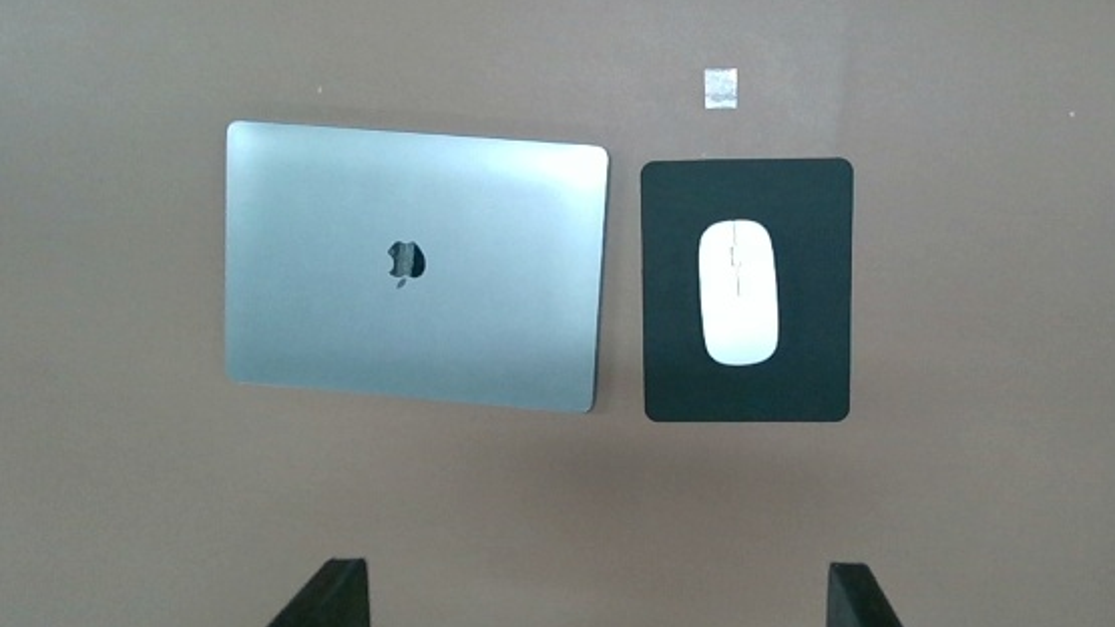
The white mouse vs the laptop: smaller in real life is the white mouse.
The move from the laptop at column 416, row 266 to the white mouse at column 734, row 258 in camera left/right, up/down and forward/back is 25.0 cm to the right, 0.6 cm up and 0.8 cm back.
